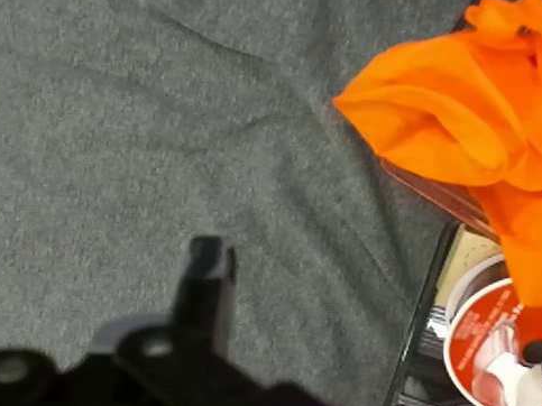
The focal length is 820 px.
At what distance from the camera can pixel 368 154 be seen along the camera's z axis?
46.4 centimetres

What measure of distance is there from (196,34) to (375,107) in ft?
0.533

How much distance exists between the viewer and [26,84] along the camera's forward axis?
0.501 metres

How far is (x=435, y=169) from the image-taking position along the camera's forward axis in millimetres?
347

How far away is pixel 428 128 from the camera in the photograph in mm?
347

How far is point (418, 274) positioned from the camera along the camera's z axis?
1.562 feet

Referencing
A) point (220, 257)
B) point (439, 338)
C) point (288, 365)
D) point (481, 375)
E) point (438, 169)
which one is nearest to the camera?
point (220, 257)

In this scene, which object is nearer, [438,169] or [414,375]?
[438,169]

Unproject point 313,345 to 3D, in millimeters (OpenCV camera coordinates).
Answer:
(26, 88, 506)

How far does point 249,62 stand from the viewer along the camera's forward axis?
46.7 centimetres

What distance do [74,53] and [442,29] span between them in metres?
0.215

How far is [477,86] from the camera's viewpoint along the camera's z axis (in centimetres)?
34.0

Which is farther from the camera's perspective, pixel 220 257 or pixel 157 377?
pixel 220 257

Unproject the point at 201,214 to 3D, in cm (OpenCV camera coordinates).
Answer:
(-4.2, 0.7, 49.8)

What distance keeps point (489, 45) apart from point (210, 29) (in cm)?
16.1

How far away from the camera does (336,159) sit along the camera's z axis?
0.469 metres

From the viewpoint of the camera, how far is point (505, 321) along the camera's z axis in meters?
0.421

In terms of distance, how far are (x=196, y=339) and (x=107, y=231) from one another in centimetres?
40.7

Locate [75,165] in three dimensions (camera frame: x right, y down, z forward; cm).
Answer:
(-11.9, -2.3, 50.7)

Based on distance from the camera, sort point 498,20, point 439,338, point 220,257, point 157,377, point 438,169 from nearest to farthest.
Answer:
point 157,377
point 220,257
point 438,169
point 498,20
point 439,338

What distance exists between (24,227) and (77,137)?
71 millimetres

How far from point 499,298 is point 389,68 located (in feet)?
0.486

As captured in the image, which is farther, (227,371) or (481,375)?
(481,375)
